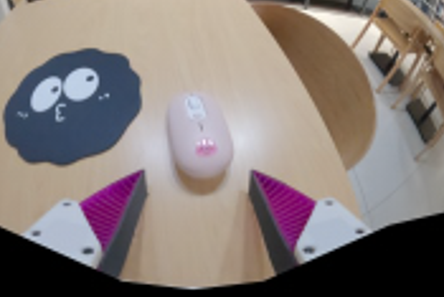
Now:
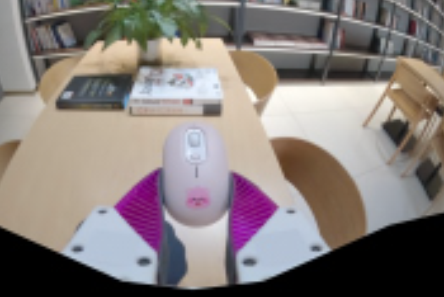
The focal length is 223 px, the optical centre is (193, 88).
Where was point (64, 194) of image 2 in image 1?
[20, 56]
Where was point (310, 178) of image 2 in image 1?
[295, 49]
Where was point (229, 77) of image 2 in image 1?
out of view
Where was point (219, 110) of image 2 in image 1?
out of view
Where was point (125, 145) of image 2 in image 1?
[89, 7]
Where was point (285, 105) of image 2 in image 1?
hidden
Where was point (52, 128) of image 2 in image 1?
[20, 15]
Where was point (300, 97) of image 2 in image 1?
hidden
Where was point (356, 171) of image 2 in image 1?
hidden
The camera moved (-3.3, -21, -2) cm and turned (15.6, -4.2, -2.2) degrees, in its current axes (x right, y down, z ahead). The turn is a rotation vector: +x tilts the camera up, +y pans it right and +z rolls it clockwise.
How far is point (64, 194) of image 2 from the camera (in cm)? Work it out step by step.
In image 1: (20, 56)
Lens distortion: too large to triangulate
Depth ≈ 38.0 cm
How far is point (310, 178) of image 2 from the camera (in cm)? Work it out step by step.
In image 1: (295, 49)
Lens distortion: too large to triangulate
Depth ≈ 54.3 cm
